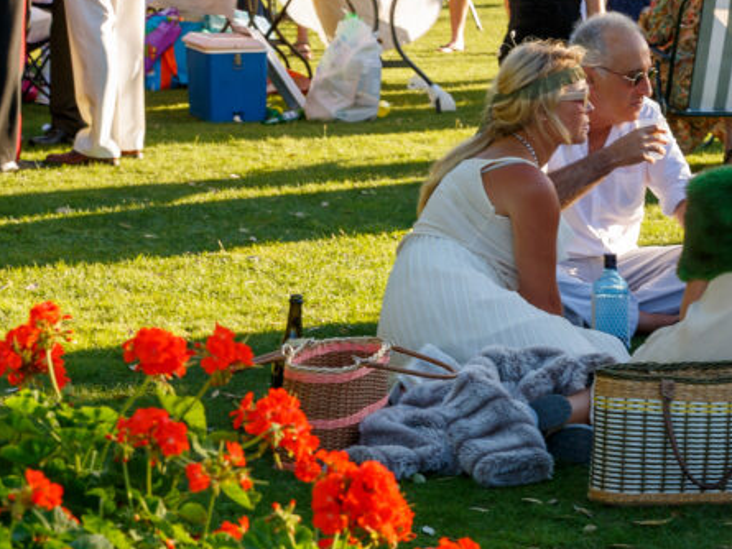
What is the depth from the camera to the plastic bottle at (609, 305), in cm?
542.6
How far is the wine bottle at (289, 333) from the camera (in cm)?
493.0
